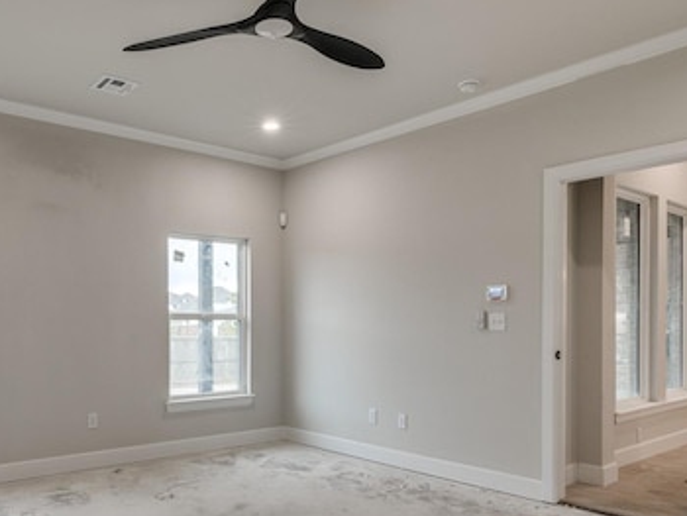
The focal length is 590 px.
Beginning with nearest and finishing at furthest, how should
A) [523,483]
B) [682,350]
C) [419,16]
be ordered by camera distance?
[419,16]
[523,483]
[682,350]

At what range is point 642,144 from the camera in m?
3.93

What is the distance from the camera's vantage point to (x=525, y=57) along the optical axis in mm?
4026

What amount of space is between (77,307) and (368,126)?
2.80 m

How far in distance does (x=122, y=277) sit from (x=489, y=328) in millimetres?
2929

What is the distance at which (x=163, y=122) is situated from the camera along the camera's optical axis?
15.7 feet

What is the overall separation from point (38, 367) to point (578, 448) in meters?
4.18

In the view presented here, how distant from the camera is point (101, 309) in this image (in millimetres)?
4602

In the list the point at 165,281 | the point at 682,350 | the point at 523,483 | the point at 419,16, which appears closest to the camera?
the point at 419,16

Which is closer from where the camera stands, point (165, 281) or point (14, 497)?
point (14, 497)

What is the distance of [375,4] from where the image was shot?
3.26 meters

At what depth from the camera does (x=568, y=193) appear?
176 inches

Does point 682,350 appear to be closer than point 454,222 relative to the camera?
No

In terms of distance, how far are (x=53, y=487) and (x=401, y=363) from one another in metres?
2.86

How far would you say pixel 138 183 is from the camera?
4.96 metres

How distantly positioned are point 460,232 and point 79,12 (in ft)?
9.78

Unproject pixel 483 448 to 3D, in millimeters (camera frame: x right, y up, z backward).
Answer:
(997, -1400, -4385)

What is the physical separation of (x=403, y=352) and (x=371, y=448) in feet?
2.94

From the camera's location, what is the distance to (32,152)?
434 cm

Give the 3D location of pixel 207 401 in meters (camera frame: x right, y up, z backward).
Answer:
(-1.26, -1.32, -5.20)

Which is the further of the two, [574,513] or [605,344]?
[605,344]

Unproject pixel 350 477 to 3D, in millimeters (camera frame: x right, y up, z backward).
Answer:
(46, -1699, -4447)

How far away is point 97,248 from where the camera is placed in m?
4.63
